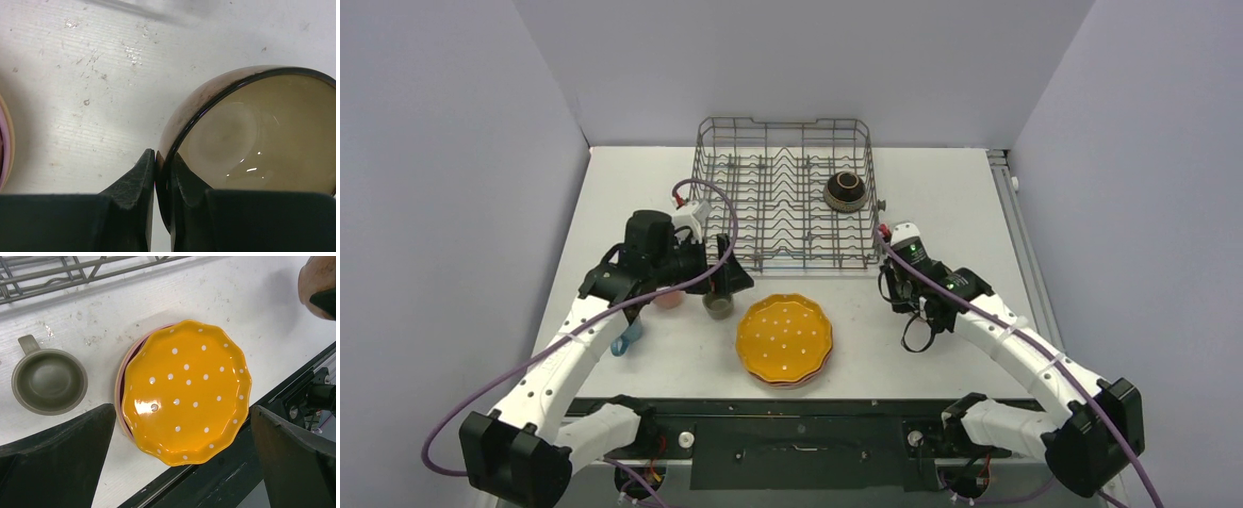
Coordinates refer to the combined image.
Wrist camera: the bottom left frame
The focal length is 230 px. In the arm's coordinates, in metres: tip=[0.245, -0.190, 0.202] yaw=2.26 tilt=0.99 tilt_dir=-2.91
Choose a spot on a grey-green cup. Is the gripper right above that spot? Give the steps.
Grey-green cup: at (49, 380)
Spot straight below the gripper: (113, 391)
Offset right in the picture ≈ -0.067 m
Offset up in the picture ≈ 0.014 m
Picture right, in the arm's axes = (cos(yaw), sin(yaw)) = (cos(2.26), sin(2.26)) = (-0.636, 0.772)
Picture up, in the arm's axes = (-sin(yaw), cos(yaw)) = (-0.772, -0.636)
Move = offset right * picture right + offset up * picture up = -0.067 * (-0.636, 0.772) + 0.014 * (-0.772, -0.636) = (0.032, -0.061) m
Goal = tip + move = (0.245, -0.190) + (0.032, -0.061) = (0.277, -0.251) m
Length of the move = sqrt(0.032^2 + (-0.061)^2) = 0.069 m
Lined up (within 0.02 m)? 0.069 >= 0.02, so no
